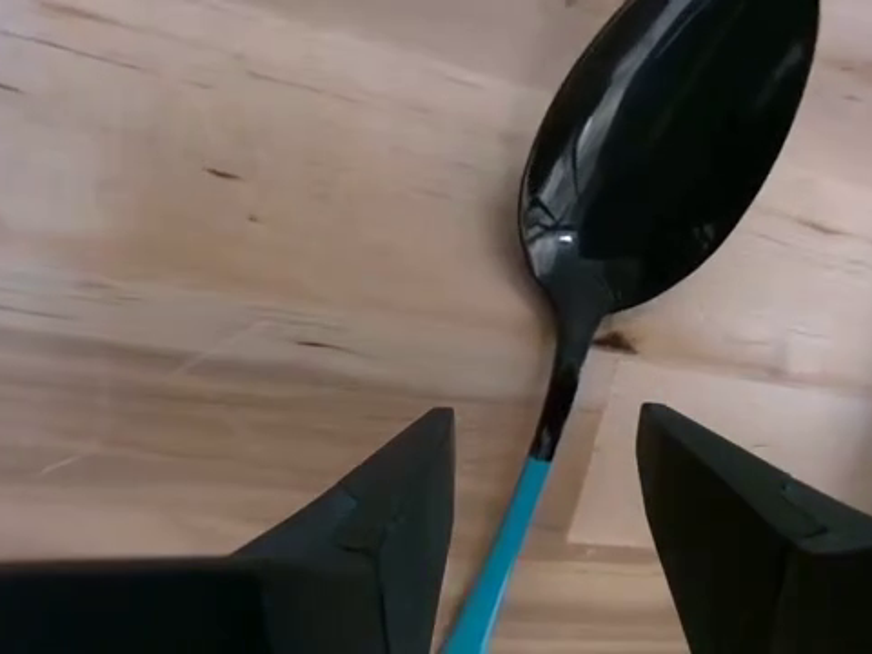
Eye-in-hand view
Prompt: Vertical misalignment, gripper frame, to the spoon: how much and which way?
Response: Up: 5.6cm.

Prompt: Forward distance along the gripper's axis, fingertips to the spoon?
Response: 0.9cm.

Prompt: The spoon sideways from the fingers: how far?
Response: Right: 2.0cm.

